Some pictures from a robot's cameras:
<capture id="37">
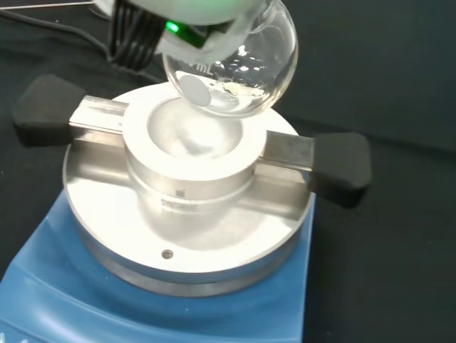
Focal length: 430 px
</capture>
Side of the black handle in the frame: right.
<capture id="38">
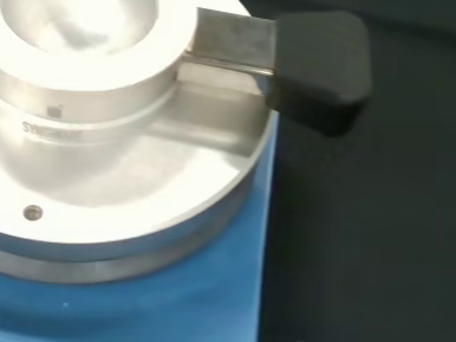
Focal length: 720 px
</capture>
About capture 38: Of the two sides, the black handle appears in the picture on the right.
